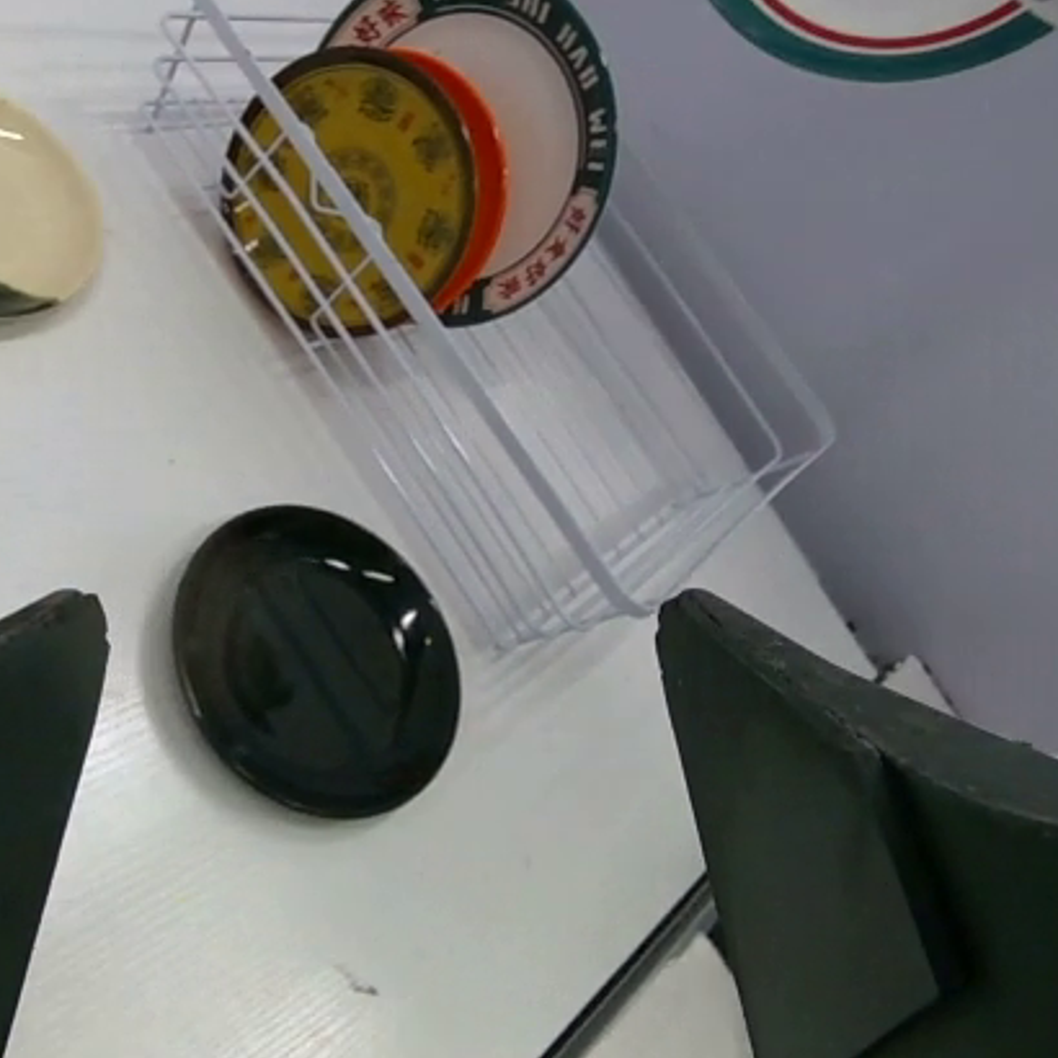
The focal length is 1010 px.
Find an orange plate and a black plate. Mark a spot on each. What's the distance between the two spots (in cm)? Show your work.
Orange plate: pixel (473, 109), depth ≈ 51.3 cm
Black plate: pixel (313, 643), depth ≈ 46.5 cm
Offset across the image ≈ 27.5 cm
Depth offset = 51.3 - 46.5 = 4.8 cm
Total distance = √(offset across the image² + depth offset²) = √(27.5² + 4.8²) = 27.9 cm
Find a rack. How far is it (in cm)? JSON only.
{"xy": [445, 411], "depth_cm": 61.7}
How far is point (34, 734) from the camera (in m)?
0.120
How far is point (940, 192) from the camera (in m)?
0.725
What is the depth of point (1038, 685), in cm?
75.8
